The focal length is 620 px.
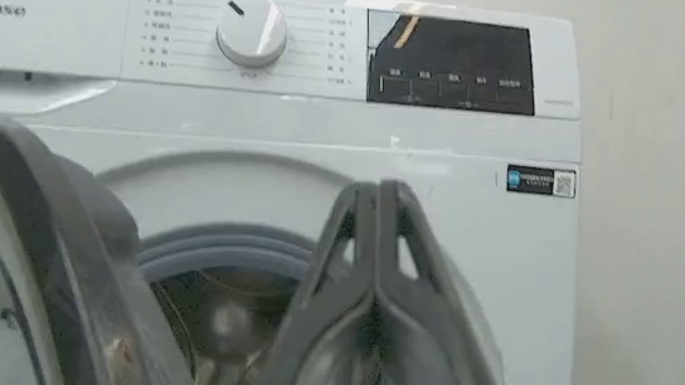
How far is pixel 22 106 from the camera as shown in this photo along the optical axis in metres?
0.492

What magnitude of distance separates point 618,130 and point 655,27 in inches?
8.26

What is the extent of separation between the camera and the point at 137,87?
1.663 ft

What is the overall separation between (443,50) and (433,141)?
84 millimetres

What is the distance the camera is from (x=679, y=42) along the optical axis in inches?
43.62

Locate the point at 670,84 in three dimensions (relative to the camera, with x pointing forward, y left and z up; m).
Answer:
(1.111, -0.618, 0.203)

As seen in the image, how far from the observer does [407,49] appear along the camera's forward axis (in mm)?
533

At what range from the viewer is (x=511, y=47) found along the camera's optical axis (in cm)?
54.2

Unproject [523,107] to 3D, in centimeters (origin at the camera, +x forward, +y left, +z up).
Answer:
(53.2, -15.8, 7.5)

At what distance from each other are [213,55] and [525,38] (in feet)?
0.908

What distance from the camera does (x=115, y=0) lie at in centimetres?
51.4

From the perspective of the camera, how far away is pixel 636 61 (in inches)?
43.36

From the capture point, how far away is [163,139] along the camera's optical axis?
50.4cm

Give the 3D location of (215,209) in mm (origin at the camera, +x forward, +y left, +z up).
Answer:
(504, 103, -14)

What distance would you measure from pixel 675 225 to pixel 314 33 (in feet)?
3.013

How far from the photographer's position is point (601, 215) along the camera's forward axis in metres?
1.113

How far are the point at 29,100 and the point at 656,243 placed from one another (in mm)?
1068
